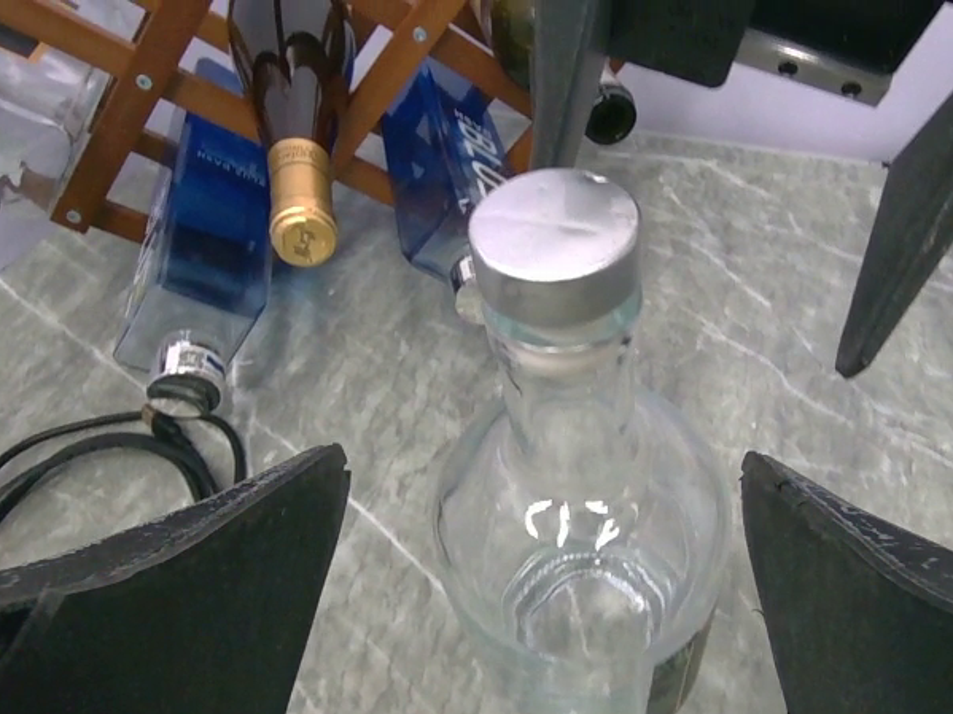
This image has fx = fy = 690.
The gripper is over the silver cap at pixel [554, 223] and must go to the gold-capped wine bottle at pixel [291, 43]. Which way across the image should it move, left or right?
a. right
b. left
b
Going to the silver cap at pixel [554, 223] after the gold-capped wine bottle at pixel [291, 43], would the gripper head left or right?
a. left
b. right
b
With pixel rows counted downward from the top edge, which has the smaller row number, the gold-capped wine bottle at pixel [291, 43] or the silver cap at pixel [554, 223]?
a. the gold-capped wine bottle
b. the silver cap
a
